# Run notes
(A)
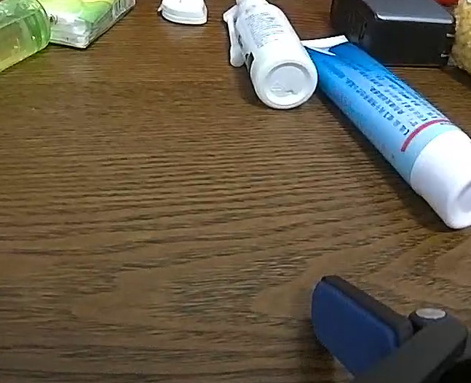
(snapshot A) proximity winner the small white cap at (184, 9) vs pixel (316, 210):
pixel (316, 210)
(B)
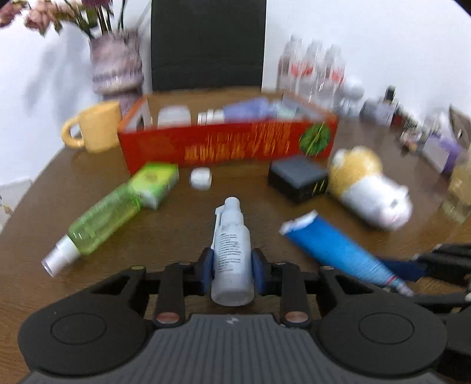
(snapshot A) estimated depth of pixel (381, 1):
11.0 inches
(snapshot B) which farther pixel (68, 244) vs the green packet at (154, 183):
the green packet at (154, 183)
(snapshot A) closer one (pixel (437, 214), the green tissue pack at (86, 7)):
pixel (437, 214)
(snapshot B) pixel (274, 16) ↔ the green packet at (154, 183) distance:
21.8 inches
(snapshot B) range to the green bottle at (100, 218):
7.5 inches
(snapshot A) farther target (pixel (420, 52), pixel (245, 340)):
pixel (420, 52)
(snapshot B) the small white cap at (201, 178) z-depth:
10.8 inches
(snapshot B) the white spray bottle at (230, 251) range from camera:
5.2 inches
